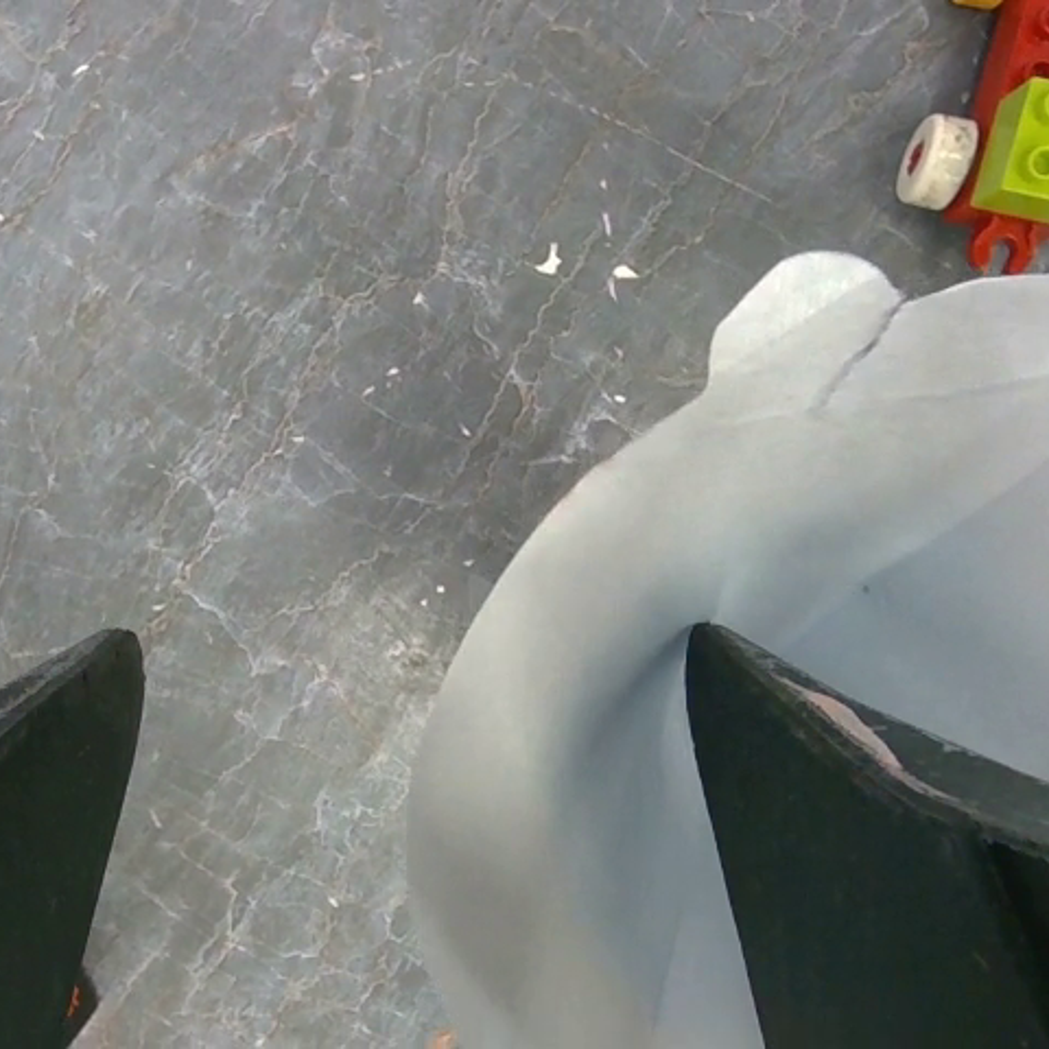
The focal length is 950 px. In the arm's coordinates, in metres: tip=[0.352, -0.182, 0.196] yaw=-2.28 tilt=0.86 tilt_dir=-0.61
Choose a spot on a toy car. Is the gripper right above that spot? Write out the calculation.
Toy car: at (1021, 169)
Where the gripper would land: (474, 565)
Gap right in the image ≈ 0.157 m
Gap up in the image ≈ 0.114 m
Image right, in the arm's axes = (cos(yaw), sin(yaw)) = (cos(-2.28), sin(-2.28)) = (-0.651, -0.759)
Image up, in the arm's axes = (-sin(yaw), cos(yaw)) = (0.759, -0.651)
Move = gap right * image right + gap up * image up = 0.157 * (-0.651, -0.759) + 0.114 * (0.759, -0.651) = (-0.016, -0.193) m
New position = tip + move = (0.352, -0.182) + (-0.016, -0.193) = (0.336, -0.375) m
Distance to move = sqrt((-0.016)^2 + (-0.193)^2) = 0.194 m
Lined up (within 0.02 m)? 0.194 >= 0.02, so no
